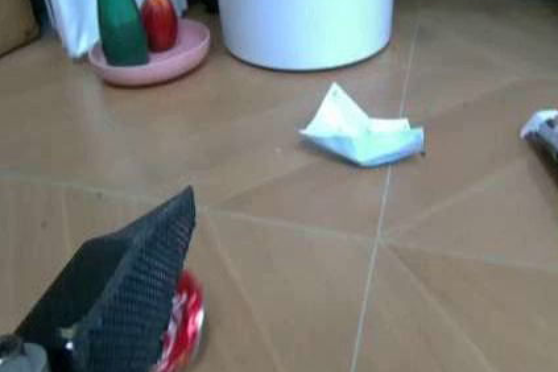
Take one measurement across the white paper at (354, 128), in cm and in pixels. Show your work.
Physical size ≈ 13.4 cm
Endpoints: (318, 110), (407, 155)
Apparent size = √((407 − 318)² + (155 − 110)²) = 100 px
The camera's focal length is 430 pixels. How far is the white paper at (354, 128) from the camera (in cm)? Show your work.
Distance from the camera = focal length × physical size ÷ apparent size = 430 × 13.4 ÷ 100 = 57.6 cm
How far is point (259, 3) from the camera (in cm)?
73.0
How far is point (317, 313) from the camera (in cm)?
41.1
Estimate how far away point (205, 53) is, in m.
0.805
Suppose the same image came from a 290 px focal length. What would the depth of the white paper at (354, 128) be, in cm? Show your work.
Distance from the camera = focal length × physical size ÷ apparent size = 290 × 13.4 ÷ 100 = 38.9 cm
